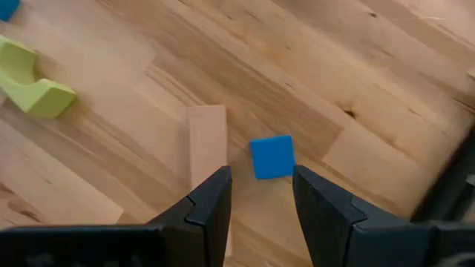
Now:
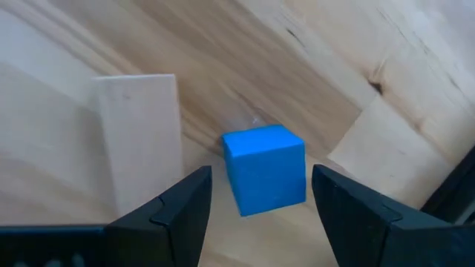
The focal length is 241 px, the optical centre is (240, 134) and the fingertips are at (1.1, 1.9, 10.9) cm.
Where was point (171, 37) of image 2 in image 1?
[224, 88]
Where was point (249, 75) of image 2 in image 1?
[267, 108]
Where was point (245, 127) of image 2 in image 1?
[263, 136]
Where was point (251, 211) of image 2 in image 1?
[262, 177]
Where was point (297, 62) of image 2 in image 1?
[294, 100]
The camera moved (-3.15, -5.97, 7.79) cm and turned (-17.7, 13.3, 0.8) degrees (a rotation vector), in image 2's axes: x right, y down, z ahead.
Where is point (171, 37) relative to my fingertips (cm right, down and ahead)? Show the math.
Same point in image 1: (224, 88)
Lens distortion: small
Corrected for the turn = (224, 88) rotated by (17.7, -13.3, -0.8) degrees = (158, -1)
Parallax in y = -1 − 37 = -38 px
Pixels from centre = -1 − 134 = -135 px
Depth = (focal length × move down − pixels from centre × move ahead) ÷ parallax = (241 × (-5.97) − (-135) × 7.79) ÷ (-38) = (-1438.77 − (-1051.65)) ÷ (-38) = -387.12 ÷ (-38) = 10.2 cm
Right of the camera = (x − centre x) × depth ÷ focal length = (171 − 240) × 10.2 ÷ 241 = -2.9 cm
Down from the camera = (y − centre y) × depth ÷ focal length = (37 − 134) × 10.2 ÷ 241 = -4.1 cm
From the fingertips = (right, down, depth) − fingertips = (-2.9, -4.1, 10.2) − (1.1, 1.9, 10.9) = (-4.0, -6.0, -0.7) cm
Is that point where the fingertips would close? no
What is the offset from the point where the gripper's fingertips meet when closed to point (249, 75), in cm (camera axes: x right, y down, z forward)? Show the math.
Same point in image 1: (267, 108)
Lens distortion: small
Corrected for the turn = (267, 108) rotated by (17.7, -13.3, -0.8) degrees = (209, 27)
Parallax in y = 27 − 75 = -48 px
Pixels from centre = 27 − 134 = -107 px
Depth = (focal length × move down − pixels from centre × move ahead) ÷ parallax = (241 × (-5.97) − (-107) × 7.79) ÷ (-48) = (-1438.77 − (-833.53)) ÷ (-48) = -605.24 ÷ (-48) = 12.6 cm
Right of the camera = (x − centre x) × depth ÷ focal length = (249 − 240) × 12.6 ÷ 241 = 0.5 cm
Down from the camera = (y − centre y) × depth ÷ focal length = (75 − 134) × 12.6 ÷ 241 = -3.1 cm
From the fingertips = (right, down, depth) − fingertips = (0.5, -3.1, 12.6) − (1.1, 1.9, 10.9) = (-0.6, -5.0, 1.7) cm
Is that point where the fingertips would close? no
